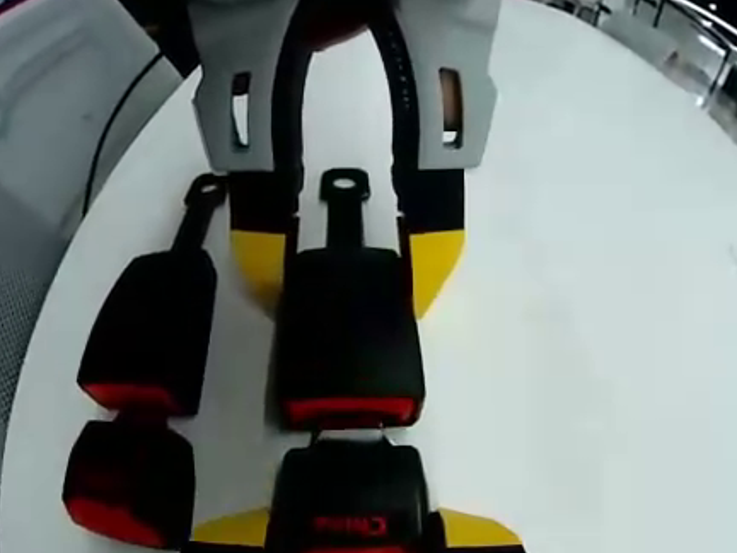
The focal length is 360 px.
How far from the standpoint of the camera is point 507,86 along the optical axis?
13.91 inches

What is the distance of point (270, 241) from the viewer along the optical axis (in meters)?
0.135

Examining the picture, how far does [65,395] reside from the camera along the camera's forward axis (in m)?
0.133

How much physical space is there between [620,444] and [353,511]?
0.452ft

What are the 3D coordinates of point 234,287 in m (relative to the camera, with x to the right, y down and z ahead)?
(-0.067, 0.004, 0.175)

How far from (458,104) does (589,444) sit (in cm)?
15.6

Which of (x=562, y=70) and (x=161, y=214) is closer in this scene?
(x=161, y=214)

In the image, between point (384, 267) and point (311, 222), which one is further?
point (311, 222)

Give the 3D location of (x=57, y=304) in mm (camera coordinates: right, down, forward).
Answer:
(-192, 8, 164)

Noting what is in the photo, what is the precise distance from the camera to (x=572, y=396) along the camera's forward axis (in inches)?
5.87

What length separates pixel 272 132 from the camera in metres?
0.115

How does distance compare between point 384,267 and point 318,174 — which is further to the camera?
point 318,174

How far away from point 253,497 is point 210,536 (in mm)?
53

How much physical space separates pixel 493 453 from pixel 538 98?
1.243ft

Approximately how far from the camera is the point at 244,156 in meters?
0.117

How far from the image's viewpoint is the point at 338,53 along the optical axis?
379 mm

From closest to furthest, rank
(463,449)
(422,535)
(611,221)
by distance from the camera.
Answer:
(422,535), (463,449), (611,221)

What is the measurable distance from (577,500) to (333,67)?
0.418 meters

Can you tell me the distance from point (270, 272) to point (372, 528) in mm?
102

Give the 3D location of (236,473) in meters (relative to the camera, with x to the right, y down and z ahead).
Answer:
(-0.053, 0.078, 0.122)

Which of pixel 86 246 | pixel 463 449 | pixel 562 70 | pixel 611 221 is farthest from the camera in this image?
pixel 562 70

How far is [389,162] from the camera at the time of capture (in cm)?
23.9

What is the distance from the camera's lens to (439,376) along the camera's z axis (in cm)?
15.2
